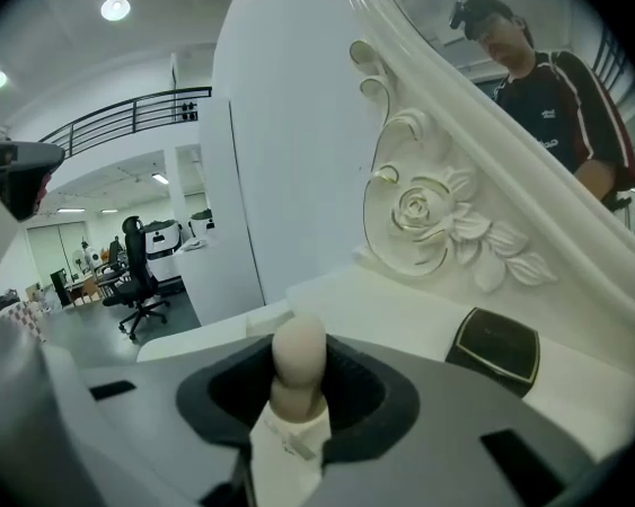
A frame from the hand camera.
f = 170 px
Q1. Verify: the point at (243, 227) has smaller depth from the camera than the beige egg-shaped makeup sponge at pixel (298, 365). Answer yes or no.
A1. No

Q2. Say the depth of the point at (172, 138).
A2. Around 2.0 m

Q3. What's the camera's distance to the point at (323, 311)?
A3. Around 0.2 m

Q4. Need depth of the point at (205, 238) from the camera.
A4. Around 1.2 m

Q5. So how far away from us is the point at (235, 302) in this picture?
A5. Around 1.3 m

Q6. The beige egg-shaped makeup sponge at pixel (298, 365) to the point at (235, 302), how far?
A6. Around 1.5 m

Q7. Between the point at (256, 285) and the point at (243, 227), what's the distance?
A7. Around 0.5 m

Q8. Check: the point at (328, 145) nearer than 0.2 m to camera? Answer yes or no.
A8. No

